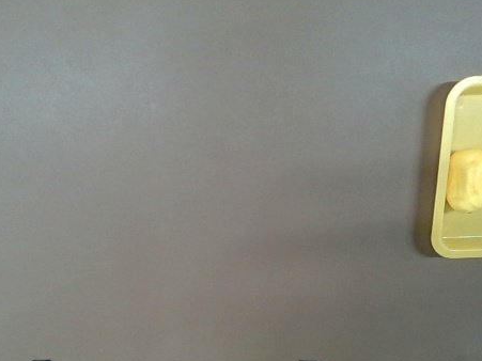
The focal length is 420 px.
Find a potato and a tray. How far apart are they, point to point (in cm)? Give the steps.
Potato: at (471, 179), depth ≈ 57.6 cm
Tray: at (444, 244), depth ≈ 62.6 cm
Offset across the image ≈ 9.2 cm
Depth offset = 62.6 - 57.6 = 5.0 cm
Distance = √(offset across the image² + depth offset²) = √(9.2² + 5.0²) = 10.5 cm
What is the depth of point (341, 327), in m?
0.680
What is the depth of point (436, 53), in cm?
57.5
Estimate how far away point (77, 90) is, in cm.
60.3
